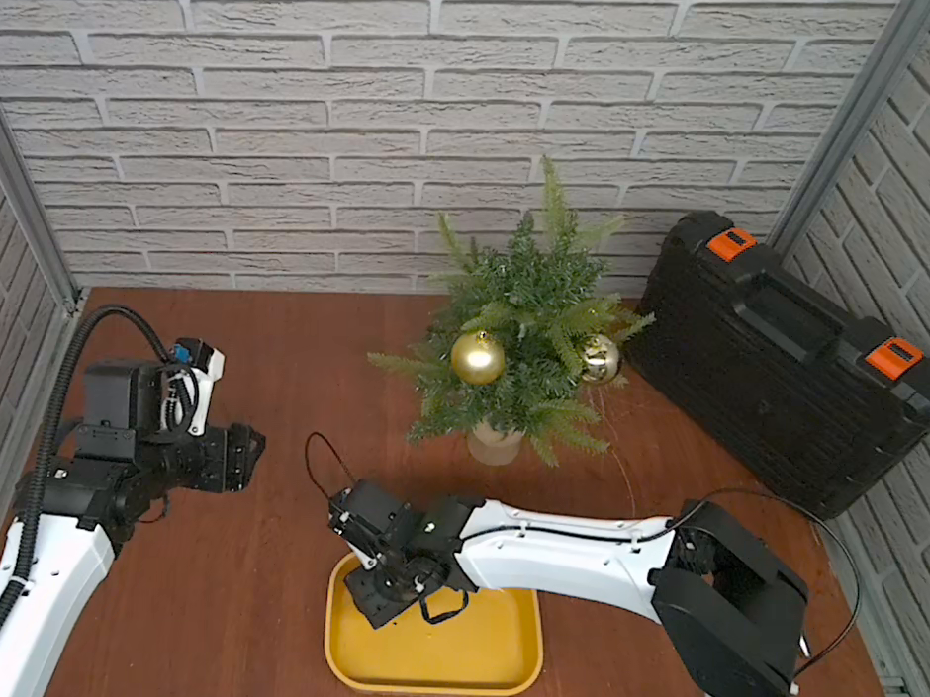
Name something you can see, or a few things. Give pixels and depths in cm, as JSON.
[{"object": "black plastic tool case", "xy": [813, 400], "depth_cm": 86.3}]
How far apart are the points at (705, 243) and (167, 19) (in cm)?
73.8
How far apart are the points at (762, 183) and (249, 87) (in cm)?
78.7
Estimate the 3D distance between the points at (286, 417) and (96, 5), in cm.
59.5
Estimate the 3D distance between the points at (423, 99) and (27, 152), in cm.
58.6
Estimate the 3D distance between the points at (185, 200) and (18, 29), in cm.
31.4
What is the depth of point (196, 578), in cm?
92.1
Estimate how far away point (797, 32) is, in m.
0.921
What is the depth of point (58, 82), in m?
0.974
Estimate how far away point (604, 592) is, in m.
0.526
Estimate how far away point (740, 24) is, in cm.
91.5
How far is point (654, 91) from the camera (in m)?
0.992
